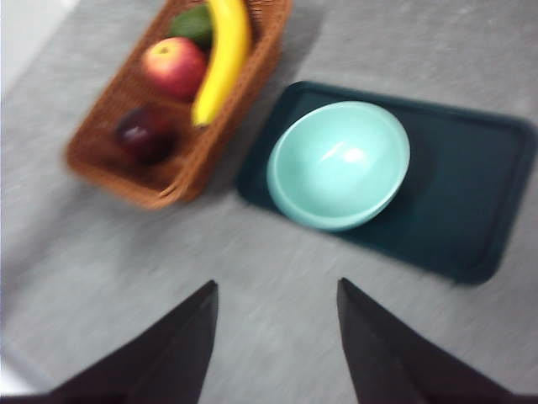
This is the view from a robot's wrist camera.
Aligning the claw with the green fruit in the gripper's own frame takes 102 millimeters left and 105 millimeters up.
Laterally, the plum lies away from the gripper tips by 149 millimeters left.
Projected onto the approach axis, the distance from the fingertips to the plum comes to 326 millimeters.
Looking down the gripper's axis, the fingertips are behind the green fruit by 420 millimeters.
